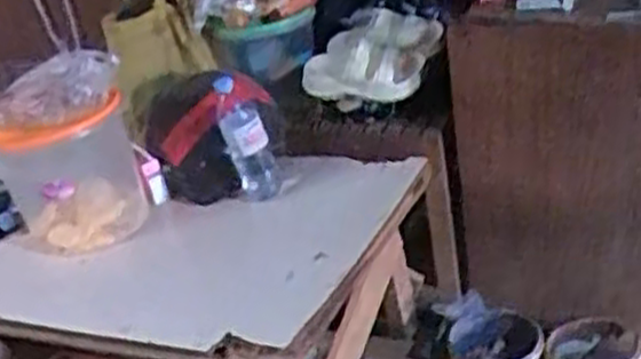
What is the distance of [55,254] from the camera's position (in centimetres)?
159.1

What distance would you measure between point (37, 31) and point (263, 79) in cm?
46.3

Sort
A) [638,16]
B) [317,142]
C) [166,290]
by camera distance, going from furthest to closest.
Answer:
[317,142]
[166,290]
[638,16]

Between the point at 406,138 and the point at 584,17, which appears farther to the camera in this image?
the point at 406,138

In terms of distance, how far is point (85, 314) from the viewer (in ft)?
4.908

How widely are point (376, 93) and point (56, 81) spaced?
22.24 inches

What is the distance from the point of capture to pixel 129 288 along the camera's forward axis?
4.967 feet

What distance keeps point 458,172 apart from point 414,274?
0.259 metres

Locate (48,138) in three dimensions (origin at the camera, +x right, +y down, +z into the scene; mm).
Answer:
(-449, -67, 1535)

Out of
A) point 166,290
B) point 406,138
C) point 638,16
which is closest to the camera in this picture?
point 638,16

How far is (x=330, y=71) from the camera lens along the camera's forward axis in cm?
177.4

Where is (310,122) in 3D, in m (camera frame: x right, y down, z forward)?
(-0.019, -0.117, 1.873)

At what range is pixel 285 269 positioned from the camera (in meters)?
1.487

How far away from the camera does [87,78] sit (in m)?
1.511

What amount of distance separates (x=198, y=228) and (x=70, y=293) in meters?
0.252

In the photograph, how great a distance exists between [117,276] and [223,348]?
0.333 meters

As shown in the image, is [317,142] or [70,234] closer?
[70,234]

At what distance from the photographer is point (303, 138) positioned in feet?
6.281

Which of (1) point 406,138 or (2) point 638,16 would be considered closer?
(2) point 638,16

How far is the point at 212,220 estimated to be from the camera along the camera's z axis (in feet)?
5.489

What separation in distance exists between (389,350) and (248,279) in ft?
1.584

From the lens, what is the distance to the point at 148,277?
1.522 metres

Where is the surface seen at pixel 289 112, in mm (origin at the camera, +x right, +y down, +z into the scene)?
(-65, -140, 1905)
